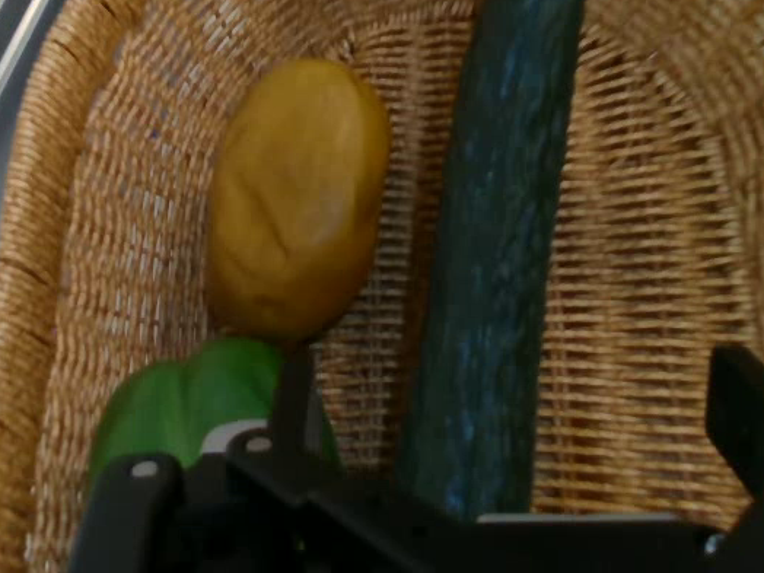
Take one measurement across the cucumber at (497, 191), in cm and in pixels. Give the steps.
Actual size ≈ 3.2 cm
Edge pixels: (443, 185), (558, 199)
Size in the image = √((558 - 443)² + (199 - 185)²) = 116 px
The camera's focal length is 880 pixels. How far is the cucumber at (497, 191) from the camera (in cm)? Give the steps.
Distance = focal length · actual size / size in the image = 880 · 3.2 / 116 = 24.3 cm
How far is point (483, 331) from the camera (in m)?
0.237
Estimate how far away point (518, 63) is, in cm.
24.7
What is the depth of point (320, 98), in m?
0.267
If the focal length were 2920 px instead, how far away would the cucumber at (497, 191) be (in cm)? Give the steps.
Distance = focal length · actual size / size in the image = 2920 · 3.2 / 116 = 80.6 cm
